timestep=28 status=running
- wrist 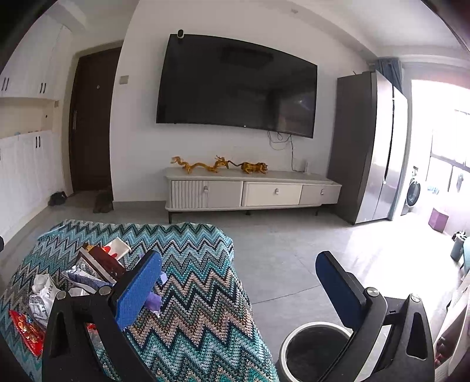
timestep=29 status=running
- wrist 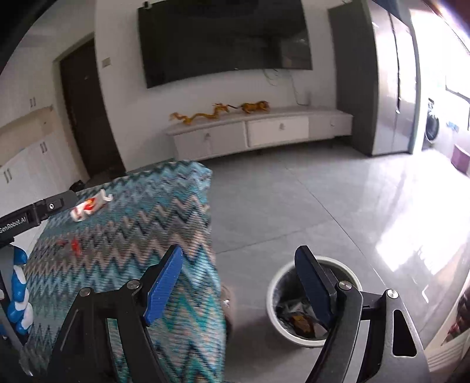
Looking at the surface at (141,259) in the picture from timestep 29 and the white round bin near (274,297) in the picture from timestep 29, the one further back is the white round bin near (274,297) in the picture from timestep 29.
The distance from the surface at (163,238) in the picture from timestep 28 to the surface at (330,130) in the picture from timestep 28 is 2.17m.
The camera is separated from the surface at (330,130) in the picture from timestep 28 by 1.89m.
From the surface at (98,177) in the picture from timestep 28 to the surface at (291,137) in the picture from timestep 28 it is 2.45m.
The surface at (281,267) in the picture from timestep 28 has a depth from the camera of 1.06m.
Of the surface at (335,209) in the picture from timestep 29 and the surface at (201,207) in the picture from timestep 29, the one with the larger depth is the surface at (335,209) in the picture from timestep 29.
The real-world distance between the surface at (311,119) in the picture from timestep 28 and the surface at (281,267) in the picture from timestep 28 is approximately 1.53m.
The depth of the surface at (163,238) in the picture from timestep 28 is 0.46m.
